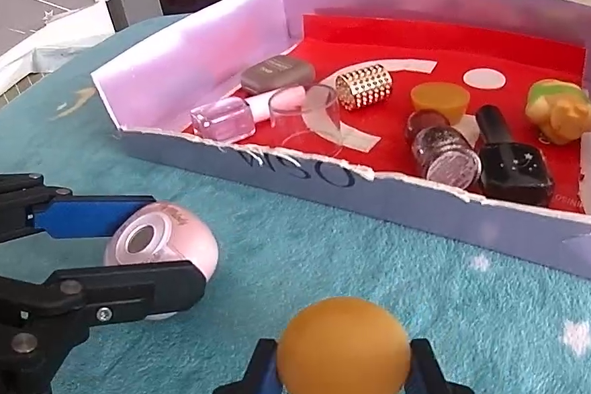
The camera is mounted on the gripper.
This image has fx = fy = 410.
- If someone denied that the amber egg-shaped ball is farther from the camera than the gold studded roller, would they be wrong or right?
- Right
- Consider two claims. First: the black nail polish bottle @ (512, 167) is farther from the lens than the amber egg-shaped ball. Second: the amber egg-shaped ball is farther from the lens than the black nail polish bottle @ (512, 167). Which one is correct, the first claim or the second claim?
- The first claim
- If this photo were flipped left-to-right, would the black nail polish bottle @ (512, 167) be to the left or right of the amber egg-shaped ball?
- Left
- After rotating the image a quarter turn to the right, would the black nail polish bottle @ (512, 167) sit below or above the gold studded roller?
- Below
